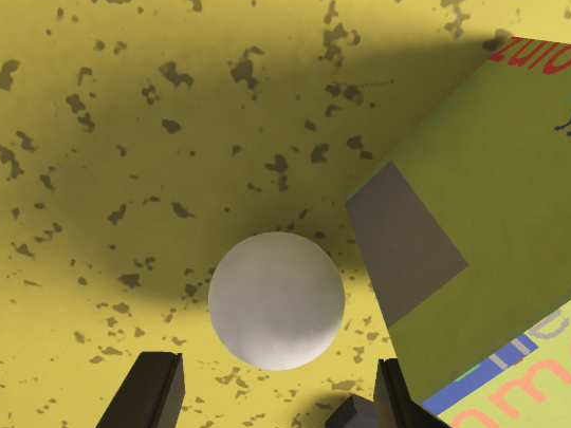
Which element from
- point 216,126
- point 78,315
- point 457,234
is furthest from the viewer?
point 78,315

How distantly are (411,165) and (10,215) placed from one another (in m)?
0.12

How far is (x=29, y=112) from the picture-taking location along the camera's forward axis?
0.412ft

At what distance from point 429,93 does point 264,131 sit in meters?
0.05

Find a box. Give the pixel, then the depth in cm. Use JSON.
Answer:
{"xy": [512, 259], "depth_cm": 6.9}

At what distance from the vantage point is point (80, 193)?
13.6 centimetres

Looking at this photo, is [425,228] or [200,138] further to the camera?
[200,138]

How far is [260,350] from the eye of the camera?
11.3 centimetres

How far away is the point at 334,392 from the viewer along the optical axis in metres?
0.17

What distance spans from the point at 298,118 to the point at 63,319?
0.11 metres

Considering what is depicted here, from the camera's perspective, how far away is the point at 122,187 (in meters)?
0.14

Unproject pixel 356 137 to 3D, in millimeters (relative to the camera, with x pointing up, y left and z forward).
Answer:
(22, -21, 130)

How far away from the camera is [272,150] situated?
131mm

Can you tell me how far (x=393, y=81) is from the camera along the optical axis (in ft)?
0.41

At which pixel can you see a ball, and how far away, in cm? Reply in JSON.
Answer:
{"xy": [276, 300], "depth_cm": 11.0}

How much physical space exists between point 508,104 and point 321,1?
0.172 ft

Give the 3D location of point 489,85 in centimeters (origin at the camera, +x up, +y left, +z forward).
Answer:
(3.2, -5.1, 11.1)

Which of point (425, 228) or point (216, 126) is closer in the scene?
point (425, 228)

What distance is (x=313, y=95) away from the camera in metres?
0.12
